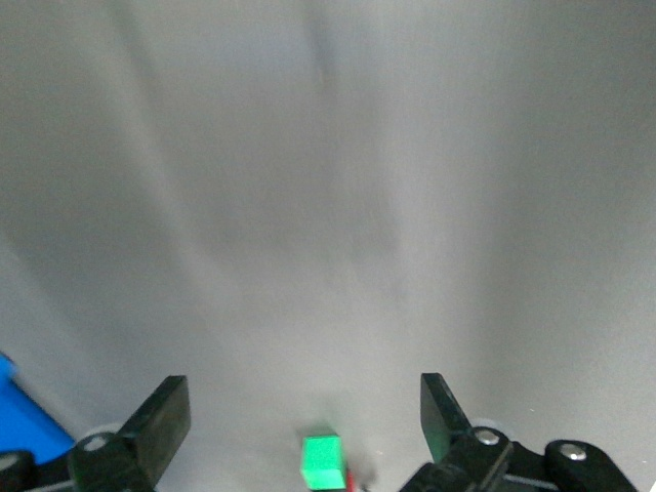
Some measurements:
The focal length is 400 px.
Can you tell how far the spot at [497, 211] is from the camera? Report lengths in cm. 26
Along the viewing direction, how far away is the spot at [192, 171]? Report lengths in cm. 25
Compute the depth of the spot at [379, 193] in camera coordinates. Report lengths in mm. 250
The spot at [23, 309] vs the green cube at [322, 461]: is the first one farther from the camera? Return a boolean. False
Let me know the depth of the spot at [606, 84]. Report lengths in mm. 211
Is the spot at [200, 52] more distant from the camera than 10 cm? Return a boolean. True
